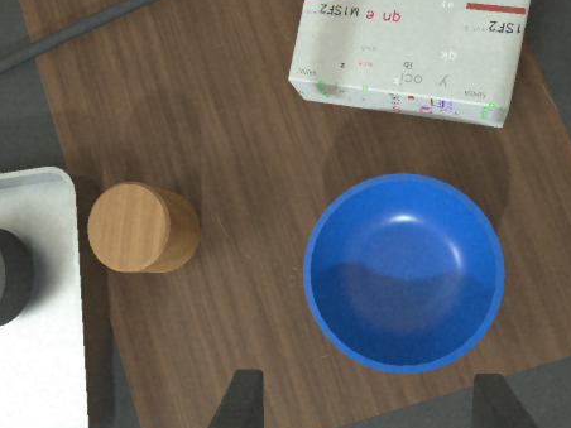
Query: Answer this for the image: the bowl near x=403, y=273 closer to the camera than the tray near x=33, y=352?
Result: Yes.
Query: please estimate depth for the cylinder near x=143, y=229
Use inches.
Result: 9.6 inches from the camera.
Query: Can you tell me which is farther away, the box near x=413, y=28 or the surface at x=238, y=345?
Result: The surface at x=238, y=345 is farther.
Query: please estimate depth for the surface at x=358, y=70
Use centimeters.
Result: 22.8 centimeters from the camera.
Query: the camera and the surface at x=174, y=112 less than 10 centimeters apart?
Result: No.
